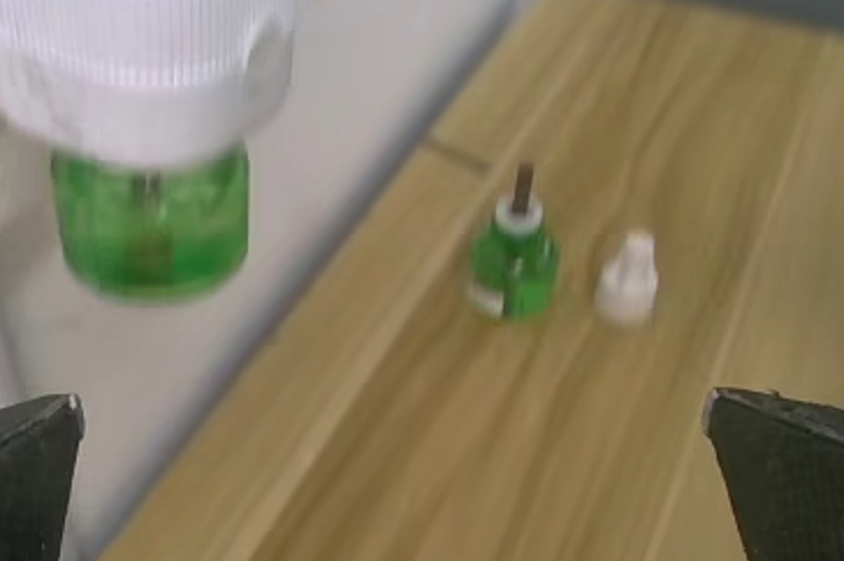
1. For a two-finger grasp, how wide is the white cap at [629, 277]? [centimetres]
about 2.6 centimetres
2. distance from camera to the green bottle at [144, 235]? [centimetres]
about 19.0 centimetres
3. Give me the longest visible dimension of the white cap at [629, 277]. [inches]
about 1.8 inches
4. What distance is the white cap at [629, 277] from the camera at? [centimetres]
about 43.6 centimetres
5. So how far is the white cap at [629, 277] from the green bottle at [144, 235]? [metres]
about 0.307 metres
